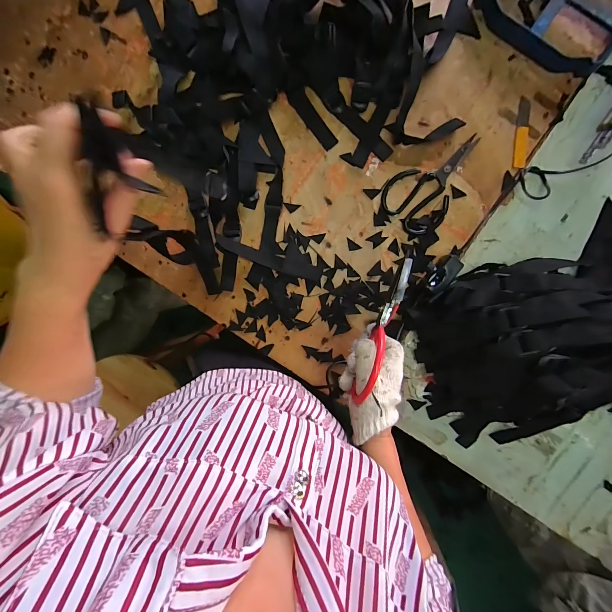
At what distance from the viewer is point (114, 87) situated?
54.5 cm

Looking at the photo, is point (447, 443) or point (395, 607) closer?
point (395, 607)

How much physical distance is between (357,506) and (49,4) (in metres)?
0.903

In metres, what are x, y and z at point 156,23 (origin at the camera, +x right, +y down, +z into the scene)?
(-0.257, -0.483, 0.517)

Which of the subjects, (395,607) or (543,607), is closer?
(395,607)

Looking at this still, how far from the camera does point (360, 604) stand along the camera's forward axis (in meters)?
0.181

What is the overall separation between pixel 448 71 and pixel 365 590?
0.666 meters

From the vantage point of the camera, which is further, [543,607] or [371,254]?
[543,607]

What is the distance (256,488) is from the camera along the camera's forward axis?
0.700 ft

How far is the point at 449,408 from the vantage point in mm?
524

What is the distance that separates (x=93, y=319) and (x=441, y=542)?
1.687 m

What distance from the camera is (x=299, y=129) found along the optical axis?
0.515 m

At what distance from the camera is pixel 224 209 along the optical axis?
53.4cm

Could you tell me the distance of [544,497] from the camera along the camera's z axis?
21.52 inches

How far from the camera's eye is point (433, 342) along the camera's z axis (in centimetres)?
48.4

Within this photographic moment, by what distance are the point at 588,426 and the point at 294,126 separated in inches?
28.87

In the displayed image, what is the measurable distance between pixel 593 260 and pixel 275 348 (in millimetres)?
540

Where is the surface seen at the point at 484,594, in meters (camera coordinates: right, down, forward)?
(0.768, 1.241, 1.300)

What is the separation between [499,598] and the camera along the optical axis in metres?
1.275

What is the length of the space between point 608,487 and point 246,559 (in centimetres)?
72.8

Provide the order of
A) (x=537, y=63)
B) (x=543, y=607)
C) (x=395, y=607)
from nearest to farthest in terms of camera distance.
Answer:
(x=395, y=607)
(x=537, y=63)
(x=543, y=607)

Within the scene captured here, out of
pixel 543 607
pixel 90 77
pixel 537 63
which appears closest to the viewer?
pixel 537 63

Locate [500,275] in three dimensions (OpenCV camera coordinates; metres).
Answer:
(0.294, -0.046, 0.457)
